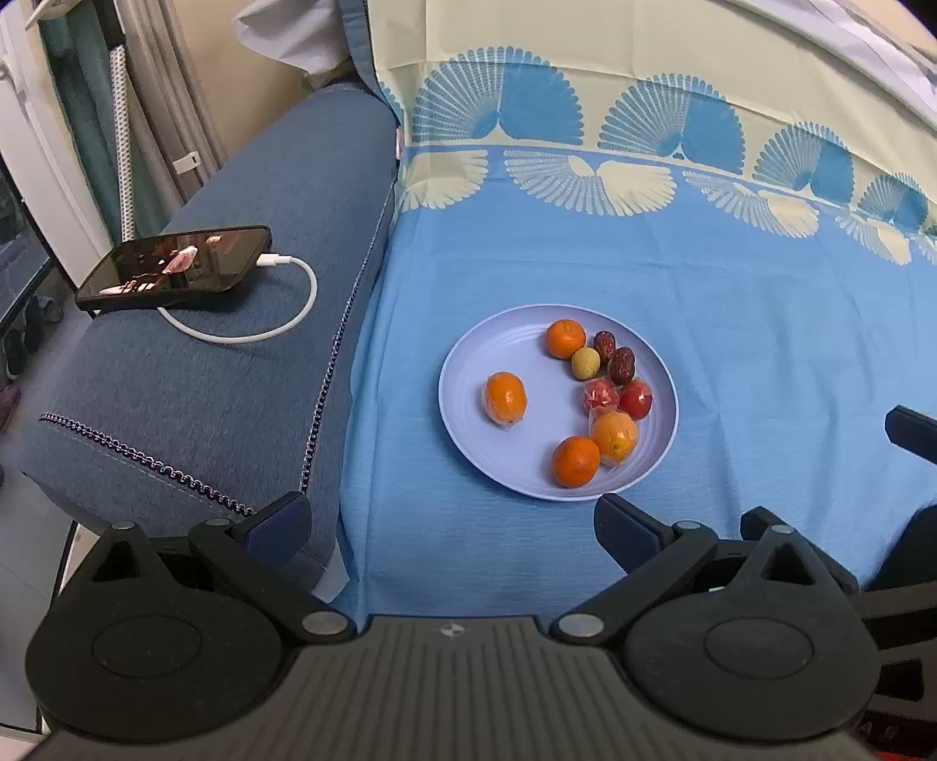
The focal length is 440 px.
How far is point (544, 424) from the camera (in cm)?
35.2
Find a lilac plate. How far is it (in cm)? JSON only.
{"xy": [512, 455], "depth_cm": 33.7}
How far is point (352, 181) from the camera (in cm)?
42.3
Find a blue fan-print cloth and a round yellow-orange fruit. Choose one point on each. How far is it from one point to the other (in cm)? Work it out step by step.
Blue fan-print cloth: pixel (789, 336), depth: about 39.0 cm
Round yellow-orange fruit: pixel (505, 397), depth: about 33.9 cm
Gap in the image plane: about 35.1 cm
Depth gap = 39.0 - 33.9 = 5.1 cm
Distance = sqrt(gap in the image plane^2 + depth gap^2) = sqrt(35.1^2 + 5.1^2) = 35.5 cm
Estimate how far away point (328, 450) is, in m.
0.32
